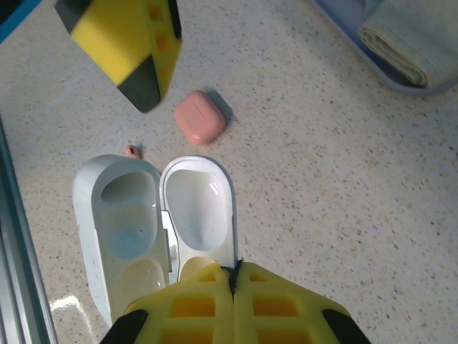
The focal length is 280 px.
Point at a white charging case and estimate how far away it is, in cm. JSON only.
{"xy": [131, 209], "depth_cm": 9.6}
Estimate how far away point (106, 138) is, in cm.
36.4
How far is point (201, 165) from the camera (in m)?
0.081
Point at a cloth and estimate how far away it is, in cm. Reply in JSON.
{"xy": [412, 34], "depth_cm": 21.3}
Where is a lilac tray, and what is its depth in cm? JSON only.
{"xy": [346, 13], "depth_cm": 27.5}
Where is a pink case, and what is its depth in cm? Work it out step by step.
Pixel: (201, 121)
Edge pixels: (183, 99), (214, 138)
Size in pixels = sqrt((214 - 183)^2 + (138 - 99)^2) = 50 px
Actual size: about 5.6 cm
Depth = focal length * actual size / size in pixels = 280 * 5.6 / 50 = 31.4 cm
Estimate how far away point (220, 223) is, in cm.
8.2
